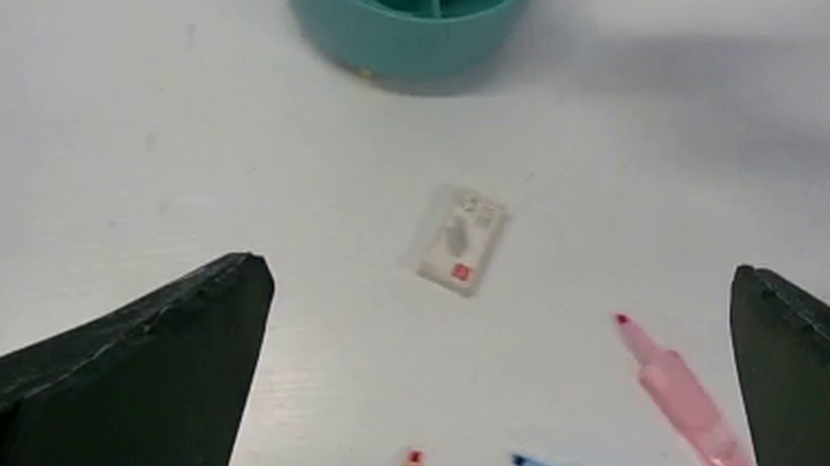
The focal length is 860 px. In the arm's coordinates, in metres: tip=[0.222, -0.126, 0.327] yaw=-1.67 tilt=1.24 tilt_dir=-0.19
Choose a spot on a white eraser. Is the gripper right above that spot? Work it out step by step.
White eraser: pixel (454, 262)
Spot straight below the gripper: (366, 423)
Offset right in the image ≈ 0.041 m
Offset up in the image ≈ 0.086 m
Image right, in the arm's axes = (cos(yaw), sin(yaw)) = (cos(-1.67), sin(-1.67)) = (-0.099, -0.995)
Image up, in the arm's axes = (-sin(yaw), cos(yaw)) = (0.995, -0.099)
Move = offset right × image right + offset up × image up = 0.041 × (-0.099, -0.995) + 0.086 × (0.995, -0.099) = (0.082, -0.049) m
Goal = tip + move = (0.222, -0.126) + (0.082, -0.049) = (0.304, -0.175) m
Distance to move = √(0.082² + (-0.049)²) = 0.096 m
Lined up (within 0.02 m)? 0.096 ≥ 0.02, so no
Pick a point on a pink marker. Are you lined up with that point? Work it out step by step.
Pink marker: pixel (667, 377)
Spot straight below the gripper: (366, 423)
Offset right in the image ≈ 0.166 m
Offset up in the image ≈ 0.029 m
Image right, in the arm's axes = (cos(yaw), sin(yaw)) = (cos(-1.67), sin(-1.67)) = (-0.099, -0.995)
Image up, in the arm's axes = (-sin(yaw), cos(yaw)) = (0.995, -0.099)
Move = offset right × image right + offset up × image up = 0.166 × (-0.099, -0.995) + 0.029 × (0.995, -0.099) = (0.012, -0.168) m
Goal = tip + move = (0.222, -0.126) + (0.012, -0.168) = (0.234, -0.294) m
Distance to move = √(0.012² + (-0.168)²) = 0.168 m
Lined up (within 0.02 m)? 0.168 ≥ 0.02, so no
